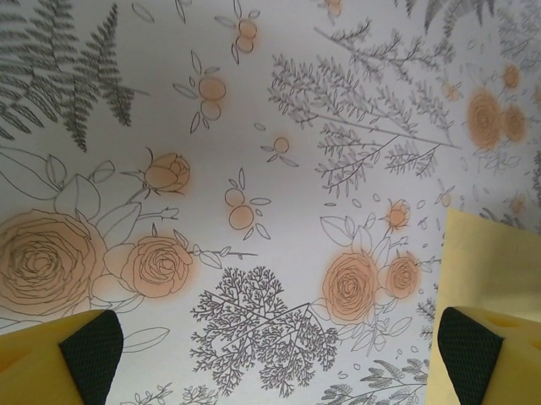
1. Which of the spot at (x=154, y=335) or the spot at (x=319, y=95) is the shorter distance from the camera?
spot at (x=154, y=335)
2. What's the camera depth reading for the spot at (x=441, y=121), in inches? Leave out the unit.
8.9
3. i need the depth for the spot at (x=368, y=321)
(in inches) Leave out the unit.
7.6
